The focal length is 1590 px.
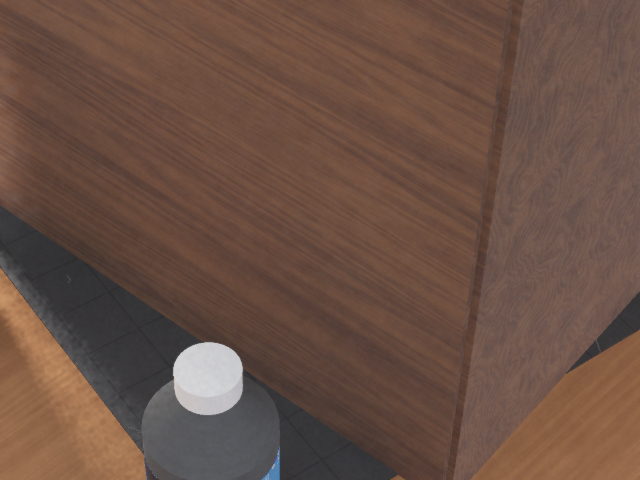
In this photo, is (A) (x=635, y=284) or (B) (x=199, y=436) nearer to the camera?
(B) (x=199, y=436)

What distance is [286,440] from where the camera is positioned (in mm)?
831

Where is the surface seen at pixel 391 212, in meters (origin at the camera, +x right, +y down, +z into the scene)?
(0.031, -0.012, 0.690)

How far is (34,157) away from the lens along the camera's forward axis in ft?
2.88

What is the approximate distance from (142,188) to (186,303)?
0.08 m

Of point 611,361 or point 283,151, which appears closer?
point 283,151

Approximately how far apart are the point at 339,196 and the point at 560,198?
3.89 inches

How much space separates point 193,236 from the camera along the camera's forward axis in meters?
0.81

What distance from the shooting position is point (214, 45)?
0.70m

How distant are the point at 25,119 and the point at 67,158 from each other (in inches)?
1.26

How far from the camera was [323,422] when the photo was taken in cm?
83.8

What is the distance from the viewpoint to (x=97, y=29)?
2.490ft

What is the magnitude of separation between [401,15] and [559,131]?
9.8 centimetres

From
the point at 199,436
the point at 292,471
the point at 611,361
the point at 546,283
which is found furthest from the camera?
the point at 611,361

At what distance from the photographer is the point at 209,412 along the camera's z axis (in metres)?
0.69

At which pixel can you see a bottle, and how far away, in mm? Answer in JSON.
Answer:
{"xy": [210, 422], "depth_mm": 696}

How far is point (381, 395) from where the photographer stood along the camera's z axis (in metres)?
0.78

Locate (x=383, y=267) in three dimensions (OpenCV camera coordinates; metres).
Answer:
(0.029, 0.012, 0.719)
